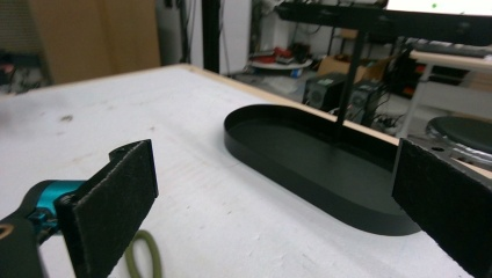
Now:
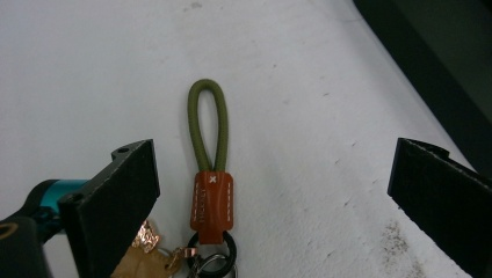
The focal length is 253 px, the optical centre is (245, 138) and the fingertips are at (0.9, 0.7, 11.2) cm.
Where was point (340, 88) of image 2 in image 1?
[238, 206]
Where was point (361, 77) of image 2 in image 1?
[250, 194]
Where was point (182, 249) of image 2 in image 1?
out of view
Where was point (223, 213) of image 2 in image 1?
out of view
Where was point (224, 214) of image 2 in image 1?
out of view
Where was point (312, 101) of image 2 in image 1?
[221, 220]
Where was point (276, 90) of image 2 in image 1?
[193, 222]
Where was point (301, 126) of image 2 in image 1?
[217, 239]
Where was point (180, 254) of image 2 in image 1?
out of view
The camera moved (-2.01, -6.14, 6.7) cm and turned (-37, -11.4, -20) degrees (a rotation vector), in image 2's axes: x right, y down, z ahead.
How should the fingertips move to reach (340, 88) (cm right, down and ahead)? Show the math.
Match in image 1: (238, 206)
Lens distortion: small
With the camera's turn undone = (238, 206) rotated by (37, 11.4, 20) degrees = (297, 41)
Shift in y = 41 - 88 = -47 px
Pixels from centre = 41 - 138 = -97 px
Depth = (focal length * move down - pixels from centre * move ahead) / shift = (253 * (-6.14) - (-97) * 6.7) / (-47) = (-1553.42 - (-649.9)) / (-47) = -903.52 / (-47) = 19.2 cm
Right of the camera = (x - centre x) * depth / focal length = (340 - 245) * 19.2 / 253 = 7.2 cm
Down from the camera = (y - centre y) * depth / focal length = (88 - 138) * 19.2 / 253 = -3.8 cm
Offset = (right, down, depth) - fingertips = (7.2, -3.8, 19.2) - (0.9, 0.7, 11.2) = (6.3, -4.5, 8.0) cm
Between the fingers? no
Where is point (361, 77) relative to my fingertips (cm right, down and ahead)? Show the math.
Match in image 1: (250, 194)
Lens distortion: small
With the camera's turn undone = (250, 194) rotated by (37, 11.4, 20) degrees = (314, 33)
Shift in x = 314 - 361 = -47 px
Pixels from centre = 314 - 245 = 69 px
Depth = (focal length * move right - pixels from centre * move ahead) / shift = (253 * (-2.01) - 69 * 6.7) / (-47) = (-508.53 - 462.3) / (-47) = -970.83 / (-47) = 20.7 cm
Right of the camera = (x - centre x) * depth / focal length = (361 - 245) * 20.7 / 253 = 9.5 cm
Down from the camera = (y - centre y) * depth / focal length = (77 - 138) * 20.7 / 253 = -5.0 cm
Offset = (right, down, depth) - fingertips = (9.5, -5.0, 20.7) - (0.9, 0.7, 11.2) = (8.6, -5.7, 9.5) cm
Between the fingers? no
